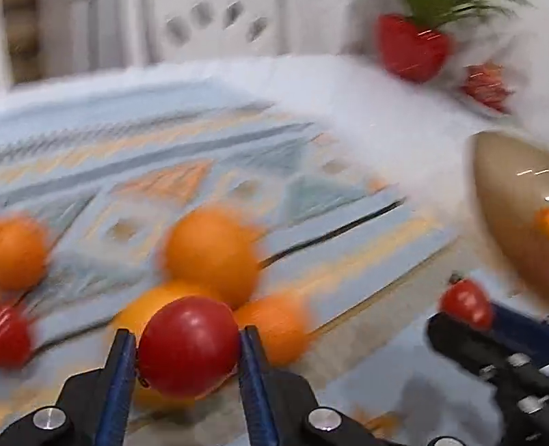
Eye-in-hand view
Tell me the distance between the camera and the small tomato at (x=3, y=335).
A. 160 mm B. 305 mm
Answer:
A
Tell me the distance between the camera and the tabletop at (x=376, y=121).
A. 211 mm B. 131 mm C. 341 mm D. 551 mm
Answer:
D
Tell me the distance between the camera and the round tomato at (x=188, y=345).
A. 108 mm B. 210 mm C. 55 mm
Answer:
A
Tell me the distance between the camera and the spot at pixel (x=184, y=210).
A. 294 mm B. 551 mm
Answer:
A
